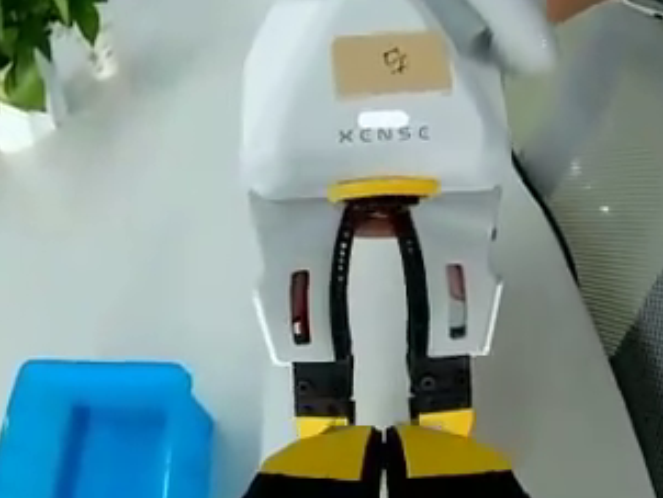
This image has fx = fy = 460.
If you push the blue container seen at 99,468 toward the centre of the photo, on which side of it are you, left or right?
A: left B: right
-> A
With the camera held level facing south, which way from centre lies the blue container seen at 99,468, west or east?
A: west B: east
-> B
